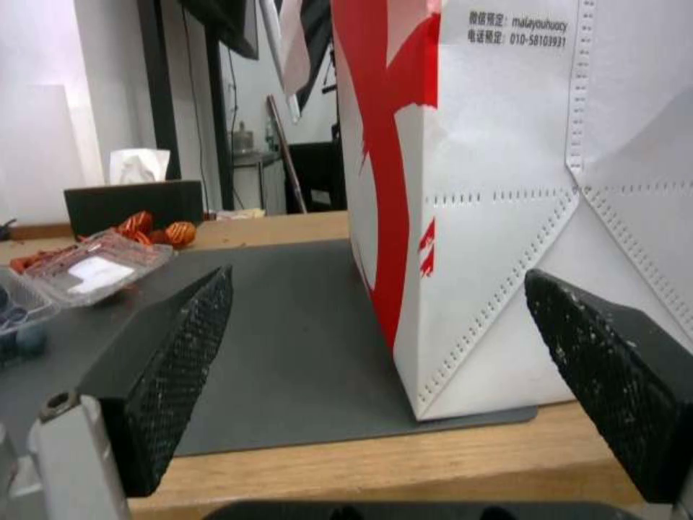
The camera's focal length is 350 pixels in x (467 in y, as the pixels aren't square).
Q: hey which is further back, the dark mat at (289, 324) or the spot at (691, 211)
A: the dark mat at (289, 324)
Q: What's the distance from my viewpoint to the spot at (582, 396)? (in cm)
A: 9.6 cm
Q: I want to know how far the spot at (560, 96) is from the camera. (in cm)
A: 17.1 cm
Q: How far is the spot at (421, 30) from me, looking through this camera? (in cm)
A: 15.8 cm
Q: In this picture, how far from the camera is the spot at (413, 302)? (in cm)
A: 19.3 cm
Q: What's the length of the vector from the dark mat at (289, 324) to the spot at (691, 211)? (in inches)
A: 11.2 in
